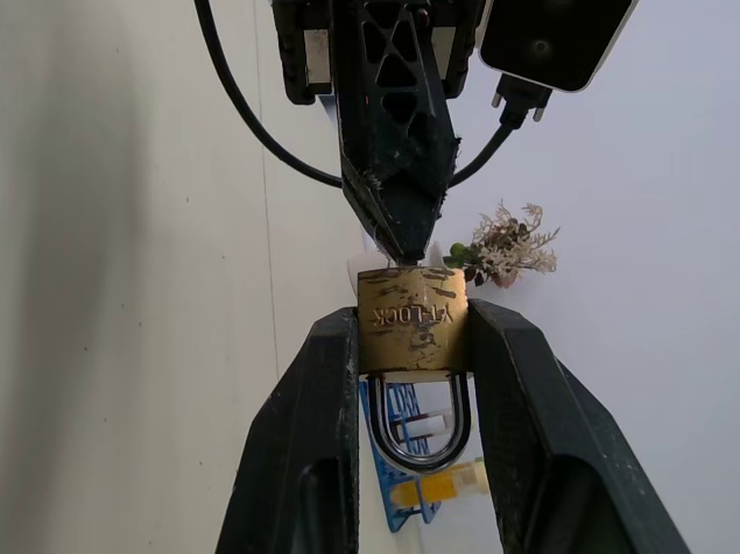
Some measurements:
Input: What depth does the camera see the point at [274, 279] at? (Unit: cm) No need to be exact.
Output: 39 centimeters.
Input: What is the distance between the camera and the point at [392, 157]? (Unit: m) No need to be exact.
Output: The depth is 0.10 meters.
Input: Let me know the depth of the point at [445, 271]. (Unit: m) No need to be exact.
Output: The point at [445, 271] sits about 0.10 meters away.
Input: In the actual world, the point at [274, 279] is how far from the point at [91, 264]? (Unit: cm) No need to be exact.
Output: The distance is about 20 centimeters.
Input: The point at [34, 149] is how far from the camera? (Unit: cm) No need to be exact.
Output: About 19 centimeters.
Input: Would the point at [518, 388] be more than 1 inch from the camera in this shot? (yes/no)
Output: Yes
